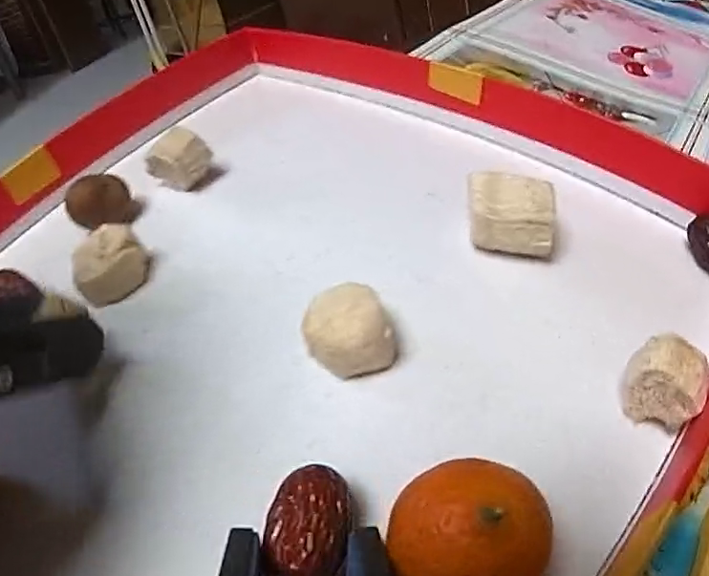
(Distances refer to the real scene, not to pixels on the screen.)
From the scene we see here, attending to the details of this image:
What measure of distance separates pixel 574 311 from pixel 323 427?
8.1cm

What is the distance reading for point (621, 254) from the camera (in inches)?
7.17

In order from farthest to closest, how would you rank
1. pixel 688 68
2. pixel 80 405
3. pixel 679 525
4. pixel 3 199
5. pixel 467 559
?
pixel 688 68
pixel 3 199
pixel 80 405
pixel 679 525
pixel 467 559

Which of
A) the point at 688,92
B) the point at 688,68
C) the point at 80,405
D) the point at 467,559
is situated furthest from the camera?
the point at 688,68

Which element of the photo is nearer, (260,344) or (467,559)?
(467,559)

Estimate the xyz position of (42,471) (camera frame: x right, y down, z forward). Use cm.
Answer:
(-9.0, 5.0, 14.6)

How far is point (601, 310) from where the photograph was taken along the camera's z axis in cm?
16.6

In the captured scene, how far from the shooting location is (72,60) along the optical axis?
3.212 metres

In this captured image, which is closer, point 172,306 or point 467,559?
point 467,559

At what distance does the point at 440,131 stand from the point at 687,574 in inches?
7.45

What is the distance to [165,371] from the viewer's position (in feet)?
0.543

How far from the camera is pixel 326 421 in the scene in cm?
14.8

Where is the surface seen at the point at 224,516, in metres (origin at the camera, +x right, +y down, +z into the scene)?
(-0.031, 0.055, 0.132)

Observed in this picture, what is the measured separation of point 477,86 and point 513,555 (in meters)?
0.183

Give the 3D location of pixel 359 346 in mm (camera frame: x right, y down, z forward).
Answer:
(1, 15, 148)

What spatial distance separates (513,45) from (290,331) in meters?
0.240

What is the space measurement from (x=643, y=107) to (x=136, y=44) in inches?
143.70

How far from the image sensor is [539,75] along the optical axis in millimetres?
290

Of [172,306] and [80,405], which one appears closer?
[80,405]

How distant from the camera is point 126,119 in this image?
26.0cm

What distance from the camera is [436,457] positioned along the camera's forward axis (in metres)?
0.137

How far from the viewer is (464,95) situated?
0.758 feet

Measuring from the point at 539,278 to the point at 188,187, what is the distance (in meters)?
0.138
